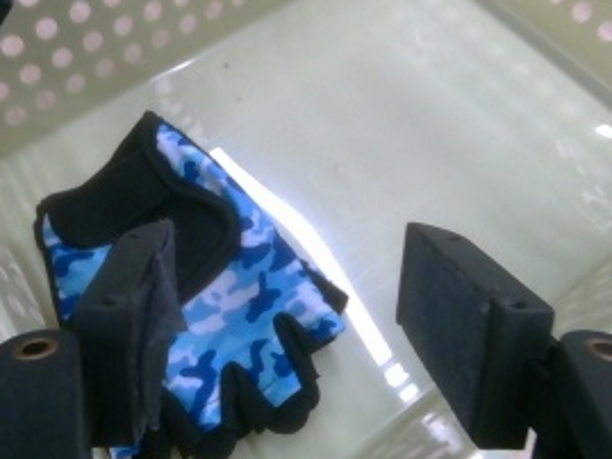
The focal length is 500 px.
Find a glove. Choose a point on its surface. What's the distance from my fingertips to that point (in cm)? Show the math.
Where the fingertips would meet: at (281, 253), depth ≈ 11.2 cm
Glove: at (262, 305), depth ≈ 17.4 cm
Ahead = object depth − fingertip depth = 17.4 − 11.2 = 6.2 cm
Right of the fingertips ≈ -0.2 cm
Down from the fingertips ≈ 2.2 cm
Straight-line distance = √(ahead² + right² + down²) = √(6.2² + (-0.2)² + 2.2²) = 6.6 cm
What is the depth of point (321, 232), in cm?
21.0
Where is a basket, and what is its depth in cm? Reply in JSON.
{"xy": [472, 94], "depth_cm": 23.4}
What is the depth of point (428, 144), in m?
0.224
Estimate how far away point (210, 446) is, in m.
0.160
